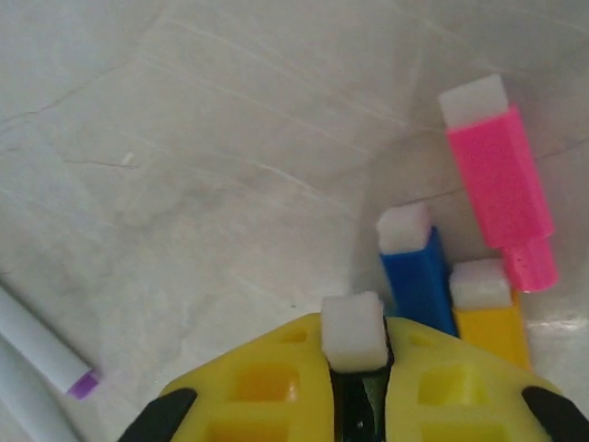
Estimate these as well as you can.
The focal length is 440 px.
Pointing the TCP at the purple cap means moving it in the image down.
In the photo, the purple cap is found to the left of the gripper.
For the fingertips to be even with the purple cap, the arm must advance 3.3 cm.
